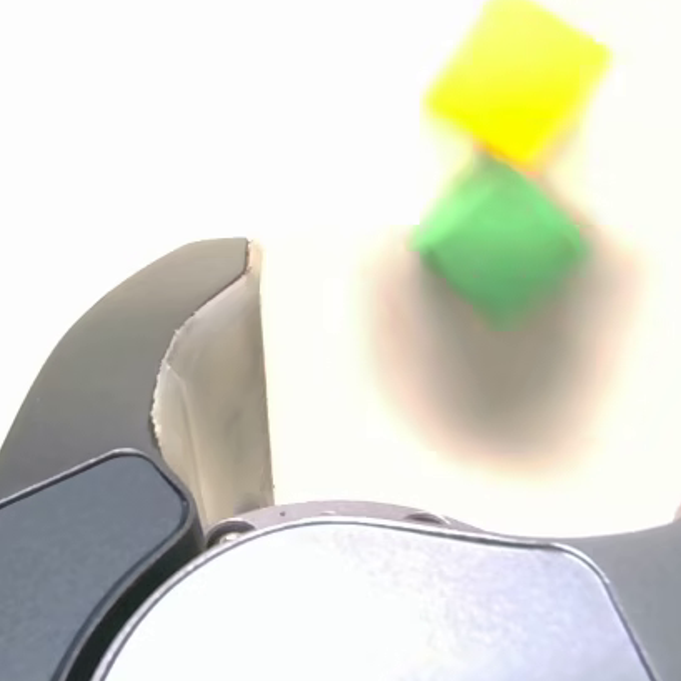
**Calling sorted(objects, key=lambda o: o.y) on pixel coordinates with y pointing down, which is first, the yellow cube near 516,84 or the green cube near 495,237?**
the yellow cube

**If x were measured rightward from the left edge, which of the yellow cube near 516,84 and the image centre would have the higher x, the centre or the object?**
the object

